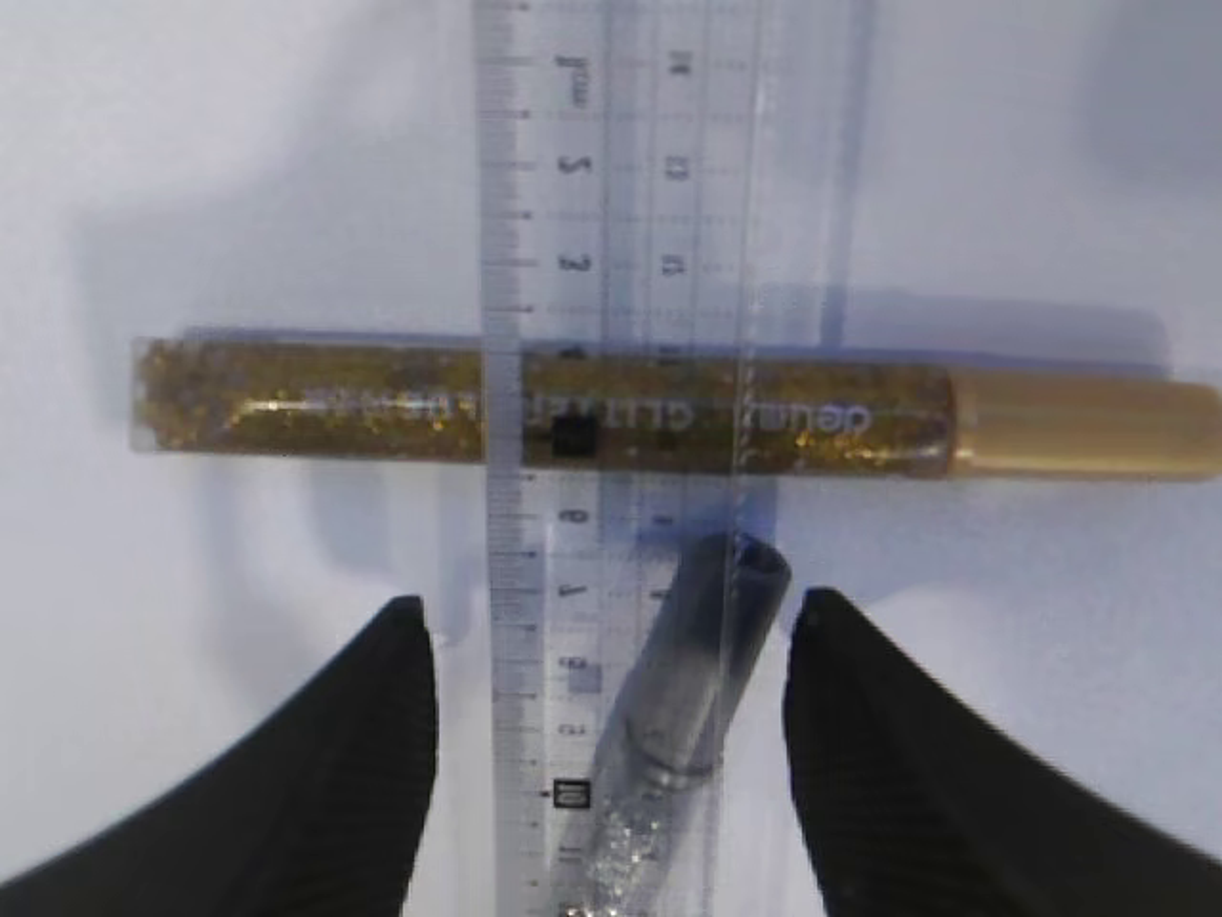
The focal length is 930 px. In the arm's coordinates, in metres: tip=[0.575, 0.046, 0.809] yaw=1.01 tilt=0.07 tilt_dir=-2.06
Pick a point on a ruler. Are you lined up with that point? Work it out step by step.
Ruler: at (631, 287)
Going straight down, the gripper lands at: (606, 620)
Offset right in the picture ≈ 0.003 m
Offset up in the picture ≈ 0.044 m
Picture right, in the arm's axes = (cos(yaw), sin(yaw)) = (cos(1.01), sin(1.01)) = (0.532, 0.847)
Picture up, in the arm's axes = (-sin(yaw), cos(yaw)) = (-0.847, 0.532)
Move = offset right × picture right + offset up × picture up = 0.003 × (0.532, 0.847) + 0.044 × (-0.847, 0.532) = (-0.036, 0.026) m
Goal = tip + move = (0.575, 0.046) + (-0.036, 0.026) = (0.539, 0.072) m
Distance to move = √((-0.036)² + 0.026²) = 0.044 m
Lined up (within 0.02 m)? 0.044 ≥ 0.02, so no
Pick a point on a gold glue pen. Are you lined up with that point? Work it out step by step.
Gold glue pen: at (575, 405)
Going straight down, the gripper lands at: (606, 620)
Offset right in the picture ≈ -0.004 m
Offset up in the picture ≈ 0.031 m
Picture right, in the arm's axes = (cos(yaw), sin(yaw)) = (cos(1.01), sin(1.01)) = (0.532, 0.847)
Picture up, in the arm's axes = (-sin(yaw), cos(yaw)) = (-0.847, 0.532)
Move = offset right × picture right + offset up × picture up = -0.004 × (0.532, 0.847) + 0.031 × (-0.847, 0.532) = (-0.028, 0.013) m
Goal = tip + move = (0.575, 0.046) + (-0.028, 0.013) = (0.547, 0.059) m
Distance to move = √((-0.028)² + 0.013²) = 0.031 m
Lined up (within 0.02 m)? 0.031 ≥ 0.02, so no
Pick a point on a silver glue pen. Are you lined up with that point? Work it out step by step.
Silver glue pen: at (678, 717)
Going straight down, the gripper lands at: (606, 620)
Offset right in the picture ≈ 0.009 m
Offset up in the picture ≈ -0.013 m
Picture right, in the arm's axes = (cos(yaw), sin(yaw)) = (cos(1.01), sin(1.01)) = (0.532, 0.847)
Picture up, in the arm's axes = (-sin(yaw), cos(yaw)) = (-0.847, 0.532)
Move = offset right × picture right + offset up × picture up = 0.009 × (0.532, 0.847) + (-0.013) × (-0.847, 0.532) = (0.016, 0.001) m
Goal = tip + move = (0.575, 0.046) + (0.016, 0.001) = (0.591, 0.047) m
Distance to move = √(0.016² + 0.001²) = 0.016 m
Lined up (within 0.02 m)? 0.016 < 0.02, so yes
